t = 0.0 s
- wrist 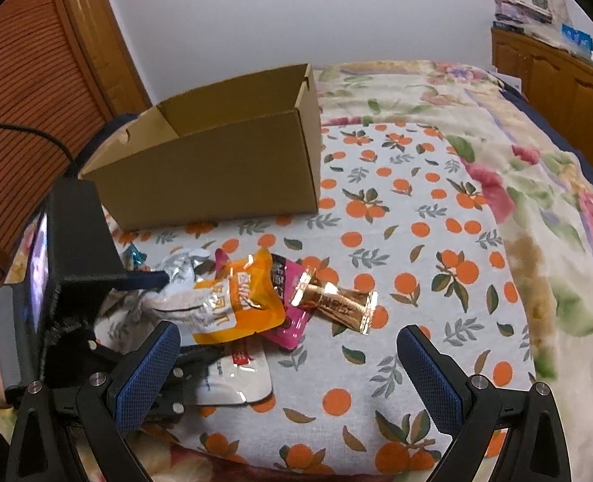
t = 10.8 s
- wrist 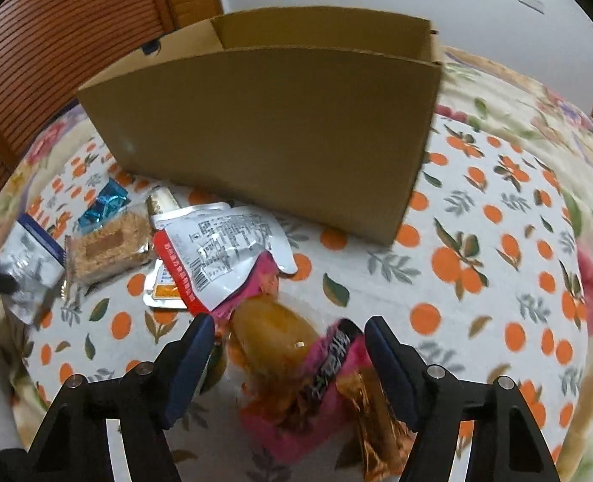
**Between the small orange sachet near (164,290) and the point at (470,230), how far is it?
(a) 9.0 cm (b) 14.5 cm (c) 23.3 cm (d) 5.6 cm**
c

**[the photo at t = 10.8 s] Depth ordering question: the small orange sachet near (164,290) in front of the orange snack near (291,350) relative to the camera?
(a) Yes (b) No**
b

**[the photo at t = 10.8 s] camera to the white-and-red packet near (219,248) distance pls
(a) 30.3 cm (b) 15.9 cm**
b

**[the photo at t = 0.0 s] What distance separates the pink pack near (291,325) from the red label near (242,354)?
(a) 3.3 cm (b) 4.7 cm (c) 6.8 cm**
b

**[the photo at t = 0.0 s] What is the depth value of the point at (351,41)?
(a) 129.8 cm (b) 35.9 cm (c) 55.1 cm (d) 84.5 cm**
a

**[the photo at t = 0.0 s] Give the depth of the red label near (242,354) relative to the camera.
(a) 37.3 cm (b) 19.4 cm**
b

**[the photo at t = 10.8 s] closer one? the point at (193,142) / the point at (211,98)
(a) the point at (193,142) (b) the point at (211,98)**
b

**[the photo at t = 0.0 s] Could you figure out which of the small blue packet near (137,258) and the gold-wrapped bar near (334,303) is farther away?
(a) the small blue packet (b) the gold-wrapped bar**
a

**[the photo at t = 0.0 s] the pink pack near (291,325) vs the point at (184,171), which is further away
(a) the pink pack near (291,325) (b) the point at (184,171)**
b

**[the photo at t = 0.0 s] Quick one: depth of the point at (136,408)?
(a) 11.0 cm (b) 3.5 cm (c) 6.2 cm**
c

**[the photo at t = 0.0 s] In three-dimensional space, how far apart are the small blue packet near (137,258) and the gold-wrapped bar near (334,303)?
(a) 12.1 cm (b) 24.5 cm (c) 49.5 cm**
b

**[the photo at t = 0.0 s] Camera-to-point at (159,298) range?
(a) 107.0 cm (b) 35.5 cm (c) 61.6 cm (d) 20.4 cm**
d

